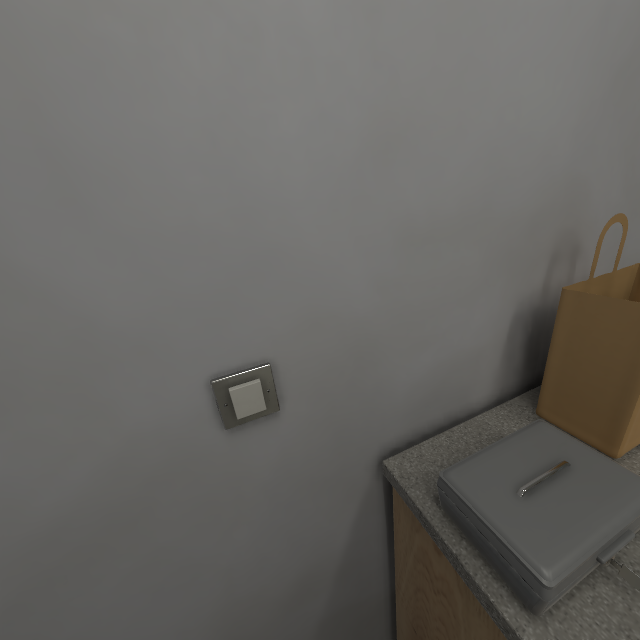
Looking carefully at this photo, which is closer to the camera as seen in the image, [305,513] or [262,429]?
[262,429]

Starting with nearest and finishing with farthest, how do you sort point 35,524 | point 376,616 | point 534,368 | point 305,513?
point 35,524
point 305,513
point 534,368
point 376,616

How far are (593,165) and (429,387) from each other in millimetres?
551

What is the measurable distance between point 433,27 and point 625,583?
754 millimetres

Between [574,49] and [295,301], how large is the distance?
2.012ft

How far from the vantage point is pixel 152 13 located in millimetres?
263

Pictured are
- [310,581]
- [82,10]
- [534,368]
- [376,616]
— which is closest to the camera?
[82,10]

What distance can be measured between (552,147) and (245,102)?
54.1 centimetres

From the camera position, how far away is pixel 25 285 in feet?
0.941

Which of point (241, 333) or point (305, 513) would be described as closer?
point (241, 333)

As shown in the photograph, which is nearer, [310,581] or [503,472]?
[503,472]

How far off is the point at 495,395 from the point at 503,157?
51.4 cm

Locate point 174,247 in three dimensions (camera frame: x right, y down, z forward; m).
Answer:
(-0.168, -0.084, 0.327)

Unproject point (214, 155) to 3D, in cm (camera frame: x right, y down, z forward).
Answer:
(-11.8, -18.3, 31.5)

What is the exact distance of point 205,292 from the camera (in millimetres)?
355

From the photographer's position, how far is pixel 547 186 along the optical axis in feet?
1.749

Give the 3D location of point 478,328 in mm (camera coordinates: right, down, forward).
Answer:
(326, 18, 582)

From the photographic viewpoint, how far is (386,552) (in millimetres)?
710

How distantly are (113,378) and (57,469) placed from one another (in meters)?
0.137

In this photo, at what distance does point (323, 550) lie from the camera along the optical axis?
1.998ft

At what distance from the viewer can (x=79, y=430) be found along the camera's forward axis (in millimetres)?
348

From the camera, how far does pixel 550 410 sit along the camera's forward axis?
1.984ft

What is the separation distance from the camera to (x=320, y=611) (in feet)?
2.220
